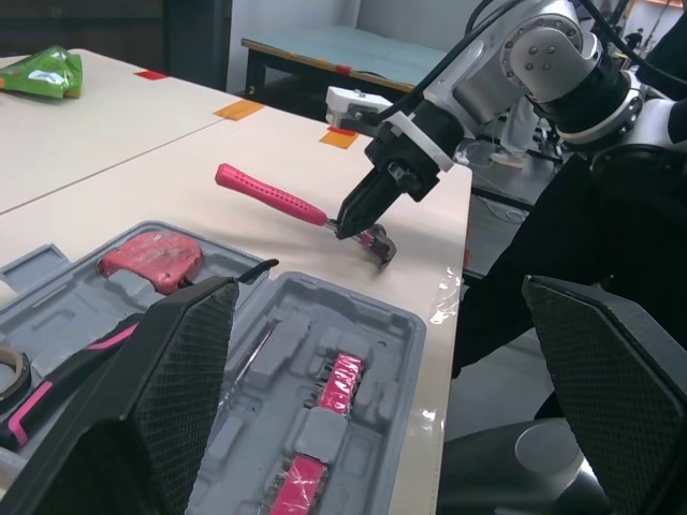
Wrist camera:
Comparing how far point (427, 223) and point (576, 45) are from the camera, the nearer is point (576, 45).
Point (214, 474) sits 202 mm from the camera.
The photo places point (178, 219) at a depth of 395 mm.
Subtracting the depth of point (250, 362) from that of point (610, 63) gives 46 mm.
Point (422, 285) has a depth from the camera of 389 mm.
